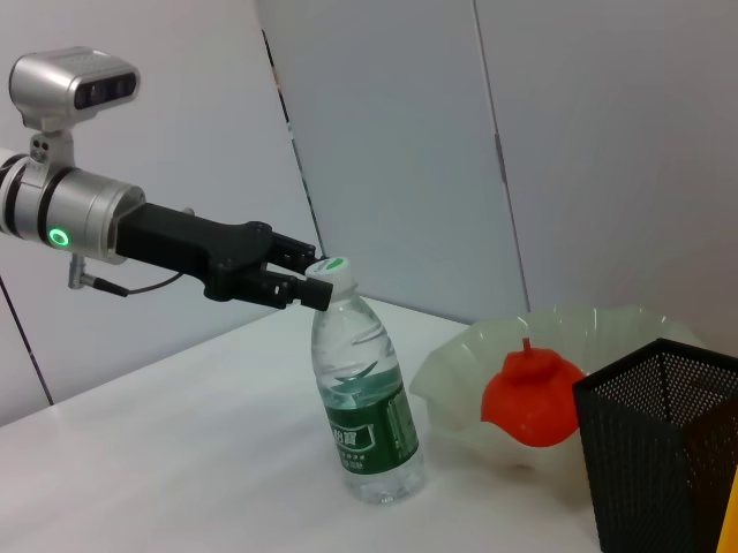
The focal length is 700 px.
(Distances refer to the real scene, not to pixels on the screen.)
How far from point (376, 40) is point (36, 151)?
40.9 centimetres

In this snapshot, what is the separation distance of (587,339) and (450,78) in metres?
0.277

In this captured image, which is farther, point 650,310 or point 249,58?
point 249,58

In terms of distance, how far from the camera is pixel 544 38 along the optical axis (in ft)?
1.852

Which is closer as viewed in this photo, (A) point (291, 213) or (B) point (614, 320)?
(B) point (614, 320)

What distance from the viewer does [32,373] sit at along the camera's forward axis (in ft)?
2.823

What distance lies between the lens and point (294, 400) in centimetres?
71.0

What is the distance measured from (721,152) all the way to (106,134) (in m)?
0.684

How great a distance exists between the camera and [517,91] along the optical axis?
61.0cm

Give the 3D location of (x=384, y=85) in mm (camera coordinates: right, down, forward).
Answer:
(8, -210, 762)

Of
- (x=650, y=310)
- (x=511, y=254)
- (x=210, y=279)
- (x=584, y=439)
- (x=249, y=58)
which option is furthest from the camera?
(x=249, y=58)

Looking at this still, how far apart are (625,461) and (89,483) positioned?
0.492 metres

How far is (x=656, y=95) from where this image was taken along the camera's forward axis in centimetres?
50.2

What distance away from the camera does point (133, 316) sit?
909mm

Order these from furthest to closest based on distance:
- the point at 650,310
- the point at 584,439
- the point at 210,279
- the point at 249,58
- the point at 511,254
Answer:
the point at 249,58
the point at 511,254
the point at 650,310
the point at 210,279
the point at 584,439

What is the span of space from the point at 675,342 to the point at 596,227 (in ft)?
0.683

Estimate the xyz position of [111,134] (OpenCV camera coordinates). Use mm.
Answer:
(-324, -176, 861)

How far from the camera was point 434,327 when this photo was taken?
2.650 ft

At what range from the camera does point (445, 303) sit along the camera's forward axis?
0.822 meters

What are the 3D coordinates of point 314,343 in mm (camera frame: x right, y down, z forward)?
(-44, 46, 491)

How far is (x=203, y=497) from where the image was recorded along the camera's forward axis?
0.577 m

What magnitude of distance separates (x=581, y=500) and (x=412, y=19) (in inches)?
18.47

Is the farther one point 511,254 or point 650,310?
point 511,254
